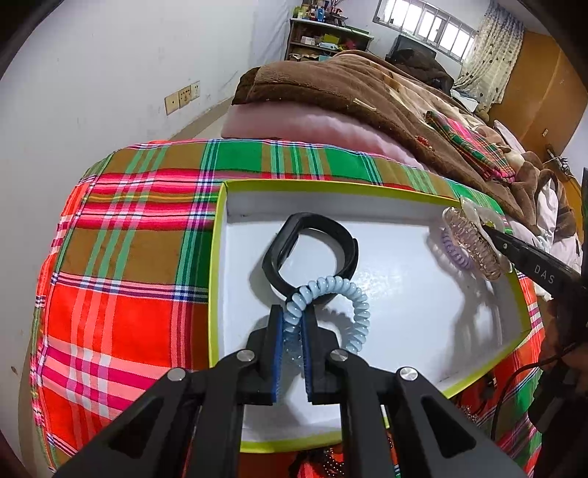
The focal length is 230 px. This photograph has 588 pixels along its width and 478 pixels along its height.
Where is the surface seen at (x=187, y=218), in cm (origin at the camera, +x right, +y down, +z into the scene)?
(-7.7, -2.6, 15.7)

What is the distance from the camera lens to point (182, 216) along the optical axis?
158 millimetres

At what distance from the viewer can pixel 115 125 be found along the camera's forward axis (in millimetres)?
521

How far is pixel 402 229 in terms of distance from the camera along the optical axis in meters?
0.18

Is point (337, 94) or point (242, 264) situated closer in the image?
point (242, 264)

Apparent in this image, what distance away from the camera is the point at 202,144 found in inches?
7.85

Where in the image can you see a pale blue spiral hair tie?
[331,302]

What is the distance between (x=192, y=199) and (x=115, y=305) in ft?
0.33

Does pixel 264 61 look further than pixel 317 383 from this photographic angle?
Yes

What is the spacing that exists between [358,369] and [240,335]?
0.243 feet

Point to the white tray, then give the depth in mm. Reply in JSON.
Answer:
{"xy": [404, 206], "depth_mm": 176}

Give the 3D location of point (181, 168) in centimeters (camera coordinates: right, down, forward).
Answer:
(-10.0, -7.8, 18.0)

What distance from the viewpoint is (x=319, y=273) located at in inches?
5.87

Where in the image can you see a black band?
(312, 250)

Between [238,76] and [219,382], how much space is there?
1591mm

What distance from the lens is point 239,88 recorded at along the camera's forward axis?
0.31 m

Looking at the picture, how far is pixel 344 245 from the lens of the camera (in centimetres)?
15.3

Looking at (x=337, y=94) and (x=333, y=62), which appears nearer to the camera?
(x=337, y=94)

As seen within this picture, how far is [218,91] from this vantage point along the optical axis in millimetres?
1009

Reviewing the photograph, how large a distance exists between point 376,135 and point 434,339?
0.31 metres
